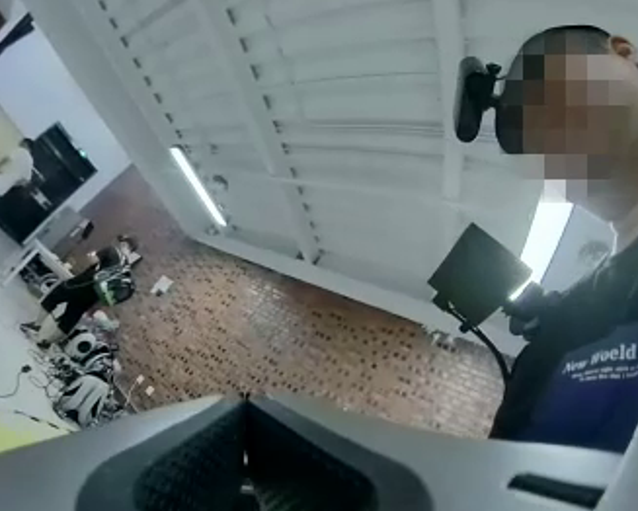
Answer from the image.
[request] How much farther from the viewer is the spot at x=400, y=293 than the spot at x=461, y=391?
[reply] 1.38 m
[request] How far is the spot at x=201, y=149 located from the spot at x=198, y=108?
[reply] 1.30 m
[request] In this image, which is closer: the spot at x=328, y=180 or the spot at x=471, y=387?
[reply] the spot at x=471, y=387
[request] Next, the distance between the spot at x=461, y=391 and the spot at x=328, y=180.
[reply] 4.92 m
